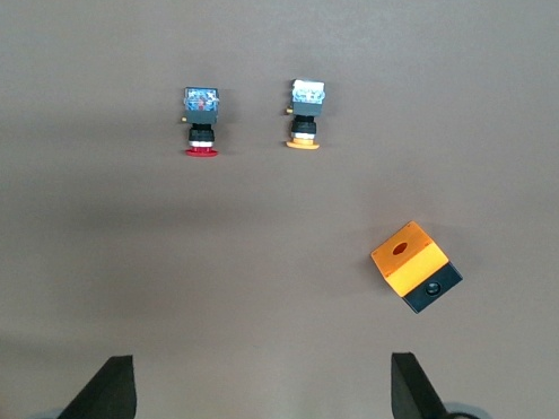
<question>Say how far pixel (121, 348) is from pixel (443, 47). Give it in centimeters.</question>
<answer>56.9 cm</answer>
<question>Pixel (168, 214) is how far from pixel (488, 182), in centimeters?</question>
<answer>41.0 cm</answer>
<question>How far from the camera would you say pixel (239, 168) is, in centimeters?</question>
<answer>53.7 cm</answer>
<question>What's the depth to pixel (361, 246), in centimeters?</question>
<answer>57.6 cm</answer>
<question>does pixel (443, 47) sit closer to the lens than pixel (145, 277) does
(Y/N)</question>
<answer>Y</answer>
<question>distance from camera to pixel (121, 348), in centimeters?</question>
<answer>60.9 cm</answer>
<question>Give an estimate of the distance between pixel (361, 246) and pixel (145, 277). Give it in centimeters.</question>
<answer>28.7 cm</answer>
